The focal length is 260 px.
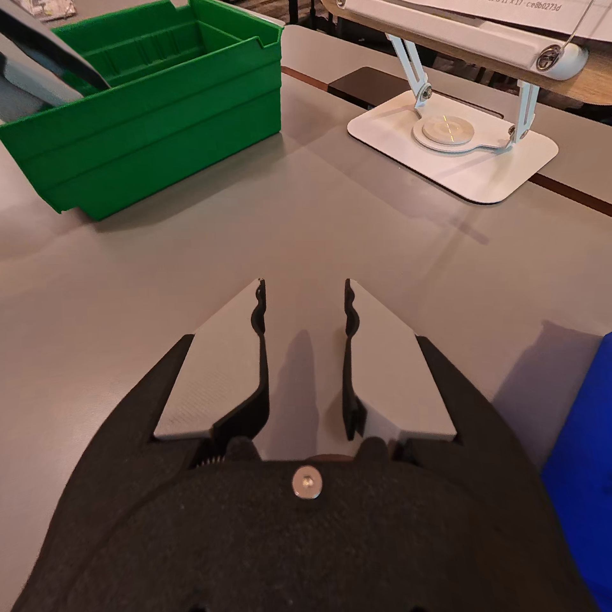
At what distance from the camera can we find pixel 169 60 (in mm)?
375

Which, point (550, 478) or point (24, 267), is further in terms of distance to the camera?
point (24, 267)

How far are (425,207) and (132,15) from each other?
1.453 ft

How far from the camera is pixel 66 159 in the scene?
23.4cm

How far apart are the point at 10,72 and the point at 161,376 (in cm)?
28.5

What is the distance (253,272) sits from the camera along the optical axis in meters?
0.245

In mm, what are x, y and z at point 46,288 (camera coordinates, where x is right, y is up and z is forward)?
(-248, 16, 245)

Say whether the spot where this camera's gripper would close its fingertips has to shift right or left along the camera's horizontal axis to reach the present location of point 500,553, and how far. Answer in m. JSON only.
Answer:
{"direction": "right", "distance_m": 0.032}

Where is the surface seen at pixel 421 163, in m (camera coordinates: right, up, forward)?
(0.139, 0.172, 0.310)

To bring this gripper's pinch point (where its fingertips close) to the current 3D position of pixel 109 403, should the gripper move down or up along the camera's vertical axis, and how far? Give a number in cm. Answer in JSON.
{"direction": "down", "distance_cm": 8.7}

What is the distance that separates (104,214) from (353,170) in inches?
11.56

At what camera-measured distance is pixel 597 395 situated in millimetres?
158

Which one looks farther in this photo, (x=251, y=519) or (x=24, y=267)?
(x=24, y=267)

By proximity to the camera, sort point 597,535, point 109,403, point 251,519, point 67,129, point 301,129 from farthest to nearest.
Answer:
point 301,129 → point 67,129 → point 109,403 → point 597,535 → point 251,519

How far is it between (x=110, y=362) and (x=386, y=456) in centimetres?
23.1

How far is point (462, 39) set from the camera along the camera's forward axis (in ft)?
0.608

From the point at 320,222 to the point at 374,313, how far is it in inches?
7.62

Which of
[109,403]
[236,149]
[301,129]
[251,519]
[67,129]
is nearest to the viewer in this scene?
[251,519]

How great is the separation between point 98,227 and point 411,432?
357mm

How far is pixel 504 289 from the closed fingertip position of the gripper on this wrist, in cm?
18.8

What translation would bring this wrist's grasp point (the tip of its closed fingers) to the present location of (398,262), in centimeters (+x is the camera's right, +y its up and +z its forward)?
(8.8, 2.7, 9.1)

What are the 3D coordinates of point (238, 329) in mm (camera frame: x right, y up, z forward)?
(-25, -9, 95)

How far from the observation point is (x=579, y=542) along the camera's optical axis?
0.107m

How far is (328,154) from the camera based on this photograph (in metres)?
0.333

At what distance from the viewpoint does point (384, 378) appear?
3.01 inches

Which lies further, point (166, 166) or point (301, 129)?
point (301, 129)

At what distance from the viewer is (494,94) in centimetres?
38.7
